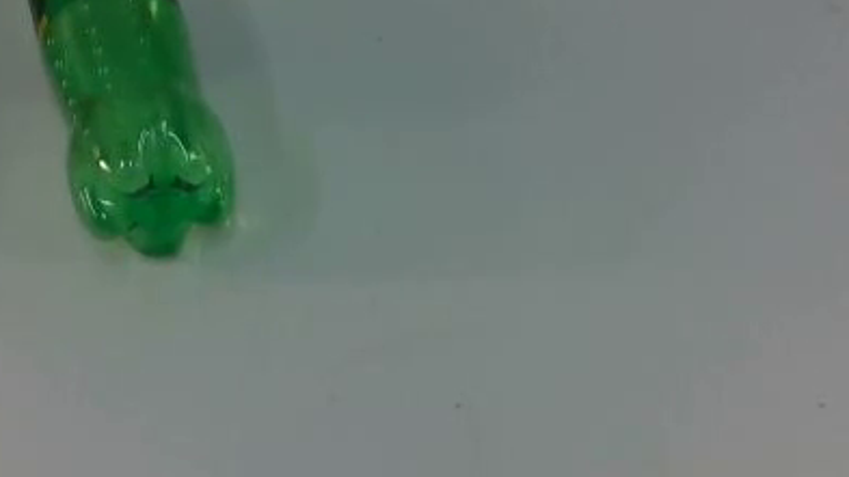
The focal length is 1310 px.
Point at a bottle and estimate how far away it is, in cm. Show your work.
Location: (147, 143)
Edges: (45, 57), (184, 26)
Apparent size = sqrt((184 - 45)^2 + (57 - 26)^2) = 142 px
Actual size: about 5.6 cm
Depth = focal length * actual size / apparent size = 1310 * 5.6 / 142 = 51.7 cm
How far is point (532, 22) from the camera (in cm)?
59.0
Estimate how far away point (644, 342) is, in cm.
47.6
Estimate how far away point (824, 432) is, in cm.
45.1
